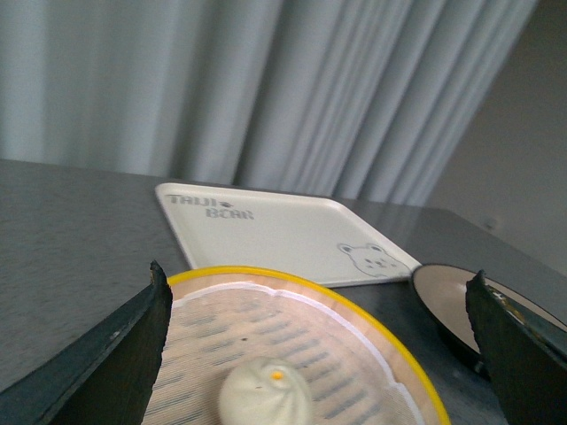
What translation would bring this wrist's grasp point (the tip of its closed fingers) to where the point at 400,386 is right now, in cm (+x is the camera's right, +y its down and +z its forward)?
(7.9, 10.6, 16.2)

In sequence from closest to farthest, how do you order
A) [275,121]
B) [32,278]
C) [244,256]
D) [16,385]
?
[16,385] → [32,278] → [244,256] → [275,121]

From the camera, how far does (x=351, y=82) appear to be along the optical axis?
2.235ft

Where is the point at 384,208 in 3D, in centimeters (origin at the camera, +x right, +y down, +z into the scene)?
(25.7, -2.4, 90.1)

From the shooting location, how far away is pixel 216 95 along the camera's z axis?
595 mm

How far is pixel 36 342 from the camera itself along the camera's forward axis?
0.849ft

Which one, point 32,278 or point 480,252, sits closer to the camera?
point 32,278

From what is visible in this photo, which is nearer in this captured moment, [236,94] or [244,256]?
[244,256]

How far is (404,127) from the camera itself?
0.822 m

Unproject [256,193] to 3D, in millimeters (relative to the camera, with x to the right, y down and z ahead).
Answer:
(-52, -47, 682)

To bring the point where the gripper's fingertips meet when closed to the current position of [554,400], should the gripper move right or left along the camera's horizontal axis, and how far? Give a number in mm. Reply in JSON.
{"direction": "right", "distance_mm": 47}

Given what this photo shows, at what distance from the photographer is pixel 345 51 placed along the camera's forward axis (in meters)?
0.631

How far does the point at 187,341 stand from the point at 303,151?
518 millimetres

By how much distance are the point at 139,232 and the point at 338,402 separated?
30.6 centimetres

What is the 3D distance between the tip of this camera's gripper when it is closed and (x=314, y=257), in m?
0.420

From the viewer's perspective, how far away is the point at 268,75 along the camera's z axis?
63.9 cm

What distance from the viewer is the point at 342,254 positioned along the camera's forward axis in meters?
0.558

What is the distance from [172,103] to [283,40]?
0.219 metres

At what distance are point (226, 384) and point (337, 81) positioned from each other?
583mm

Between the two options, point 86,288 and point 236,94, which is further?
point 236,94

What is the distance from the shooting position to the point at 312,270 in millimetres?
479

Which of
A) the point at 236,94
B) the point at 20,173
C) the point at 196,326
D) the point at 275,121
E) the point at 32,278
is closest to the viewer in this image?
the point at 196,326

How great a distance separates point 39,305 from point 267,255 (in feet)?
0.868

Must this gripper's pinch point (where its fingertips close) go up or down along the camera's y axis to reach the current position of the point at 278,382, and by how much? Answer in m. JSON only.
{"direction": "down", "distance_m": 0.077}

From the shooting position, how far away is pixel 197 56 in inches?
22.11

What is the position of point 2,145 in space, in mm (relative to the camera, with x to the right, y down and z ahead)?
(-413, -106, 514)

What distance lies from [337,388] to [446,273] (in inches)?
12.03
